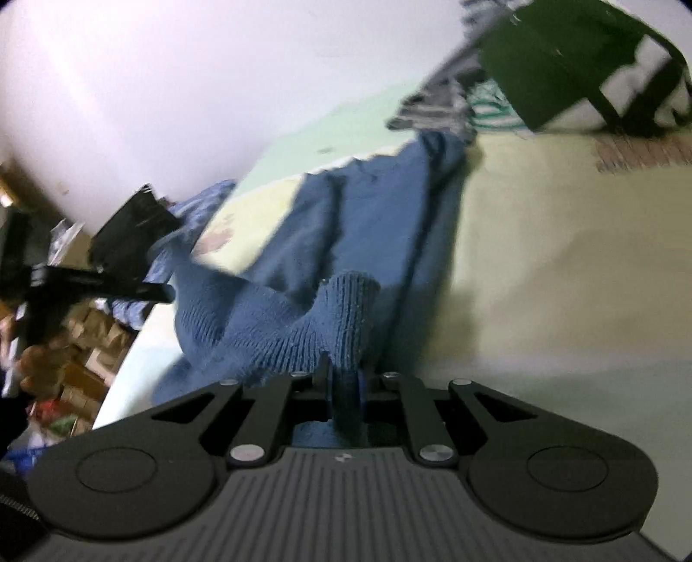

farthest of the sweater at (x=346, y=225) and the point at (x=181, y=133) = the point at (x=181, y=133)
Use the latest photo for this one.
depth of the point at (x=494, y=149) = 30 cm
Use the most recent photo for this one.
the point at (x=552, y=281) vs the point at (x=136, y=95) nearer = the point at (x=552, y=281)
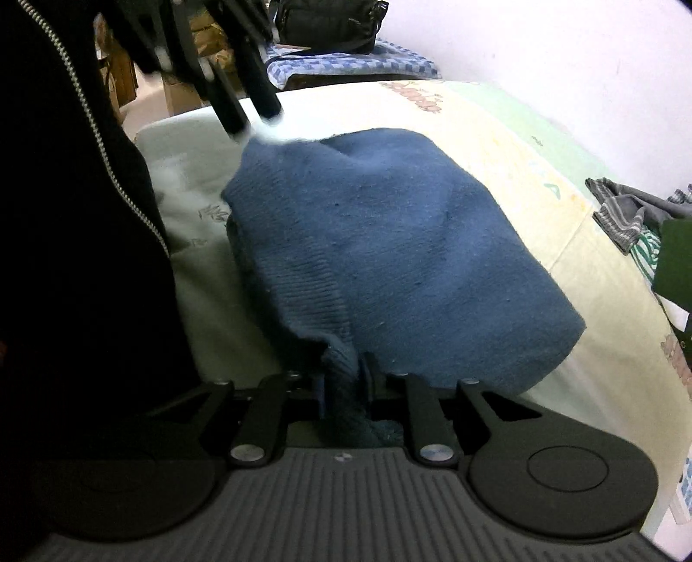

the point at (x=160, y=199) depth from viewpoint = 27 cm
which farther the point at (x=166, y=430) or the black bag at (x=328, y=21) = the black bag at (x=328, y=21)
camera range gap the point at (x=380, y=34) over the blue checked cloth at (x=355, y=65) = 26 cm
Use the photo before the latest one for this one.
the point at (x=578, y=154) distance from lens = 23 cm
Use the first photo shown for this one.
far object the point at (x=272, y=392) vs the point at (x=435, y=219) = the point at (x=435, y=219)
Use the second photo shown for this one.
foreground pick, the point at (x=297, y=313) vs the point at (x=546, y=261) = the point at (x=297, y=313)
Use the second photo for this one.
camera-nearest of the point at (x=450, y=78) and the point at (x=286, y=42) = the point at (x=286, y=42)
